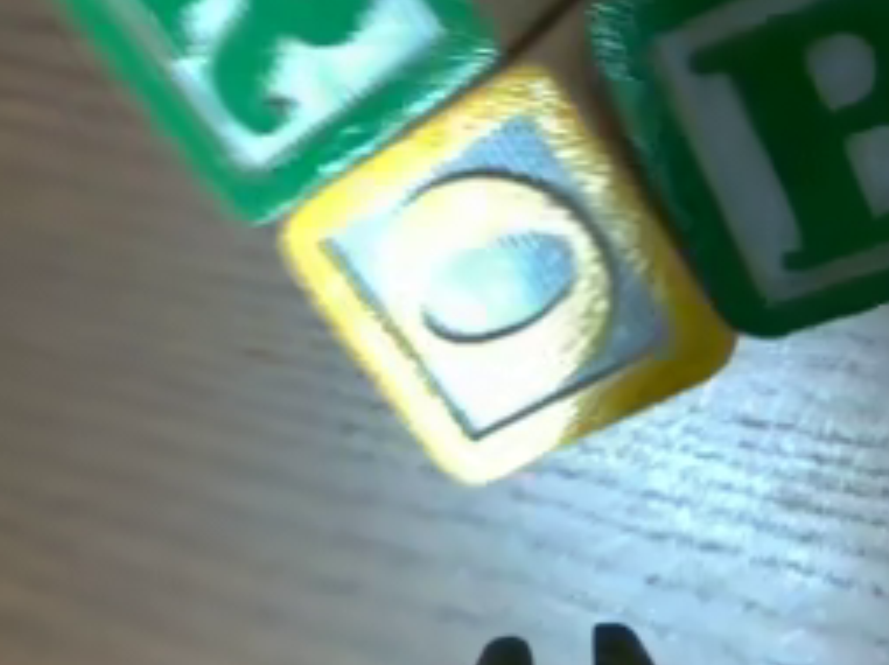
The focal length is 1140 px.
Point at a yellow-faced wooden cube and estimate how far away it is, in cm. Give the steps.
Pixel: (484, 260)
Endpoints: (427, 123), (576, 436)
Apparent span = √((576 - 427)² + (436 - 123)²) = 347 px
Physical span ≈ 3.0 cm
Depth = focal length × physical span / apparent span = 1140 × 3.0 / 347 = 9.9 cm
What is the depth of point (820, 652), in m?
0.142
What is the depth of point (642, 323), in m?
0.095
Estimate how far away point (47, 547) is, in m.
0.171
